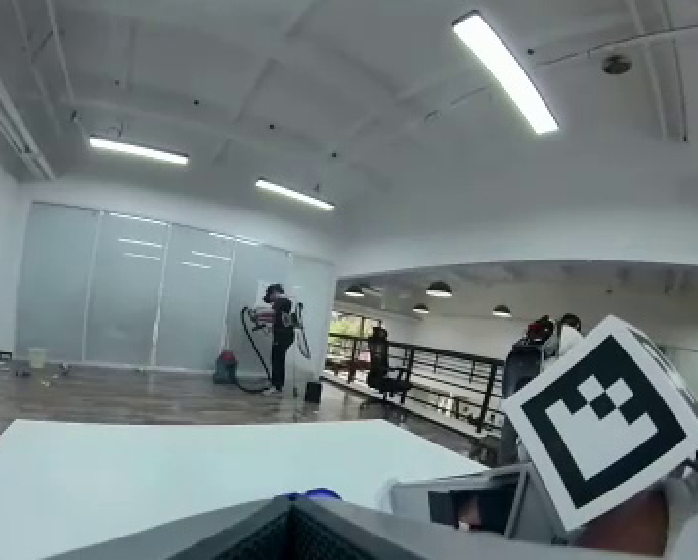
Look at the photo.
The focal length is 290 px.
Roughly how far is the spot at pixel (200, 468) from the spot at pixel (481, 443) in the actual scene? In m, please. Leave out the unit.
3.16
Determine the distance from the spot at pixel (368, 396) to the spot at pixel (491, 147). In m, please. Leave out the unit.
4.11
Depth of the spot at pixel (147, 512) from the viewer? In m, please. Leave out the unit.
0.21
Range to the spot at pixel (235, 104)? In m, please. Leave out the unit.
3.60
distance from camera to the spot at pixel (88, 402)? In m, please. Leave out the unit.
1.91
